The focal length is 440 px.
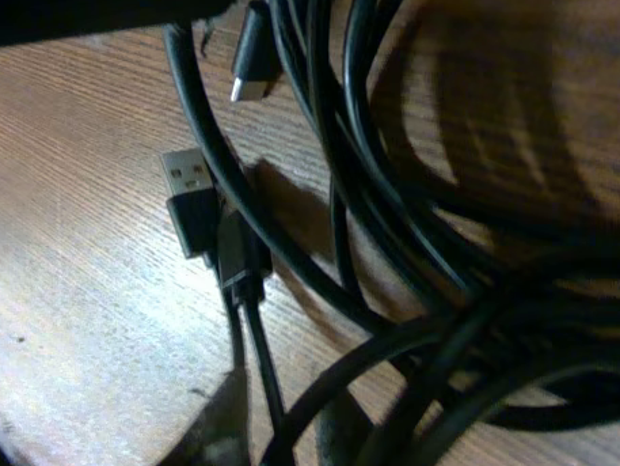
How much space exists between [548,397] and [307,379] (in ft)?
0.191

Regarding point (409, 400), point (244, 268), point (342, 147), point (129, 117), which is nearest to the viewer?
point (409, 400)

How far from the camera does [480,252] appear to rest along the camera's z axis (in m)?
0.082

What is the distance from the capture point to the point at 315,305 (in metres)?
0.112

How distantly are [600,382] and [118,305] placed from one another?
0.507 feet

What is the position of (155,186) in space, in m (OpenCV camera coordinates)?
(-0.050, -0.015, 0.139)

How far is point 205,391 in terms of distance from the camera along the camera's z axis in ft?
0.486

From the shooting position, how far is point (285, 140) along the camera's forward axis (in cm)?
10.6

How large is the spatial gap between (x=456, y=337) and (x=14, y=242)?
0.745ft

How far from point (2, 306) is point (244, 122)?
0.734 feet

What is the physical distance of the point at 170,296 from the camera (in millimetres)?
147

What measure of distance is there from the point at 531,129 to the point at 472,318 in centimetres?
3.4

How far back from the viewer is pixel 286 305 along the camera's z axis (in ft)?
0.386

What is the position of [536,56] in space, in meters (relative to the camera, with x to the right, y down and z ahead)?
(0.037, -0.029, 0.073)

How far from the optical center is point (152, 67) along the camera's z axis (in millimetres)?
127

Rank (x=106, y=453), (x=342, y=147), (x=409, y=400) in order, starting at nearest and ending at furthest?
(x=409, y=400) → (x=342, y=147) → (x=106, y=453)

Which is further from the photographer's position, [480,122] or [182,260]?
[182,260]

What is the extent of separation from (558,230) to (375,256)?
3.6cm

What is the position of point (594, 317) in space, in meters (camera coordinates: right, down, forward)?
(0.042, 0.013, 0.068)

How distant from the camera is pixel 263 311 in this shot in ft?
0.405

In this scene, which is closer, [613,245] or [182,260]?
[613,245]

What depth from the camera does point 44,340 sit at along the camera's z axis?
221 mm

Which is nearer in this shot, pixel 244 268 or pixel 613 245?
pixel 613 245
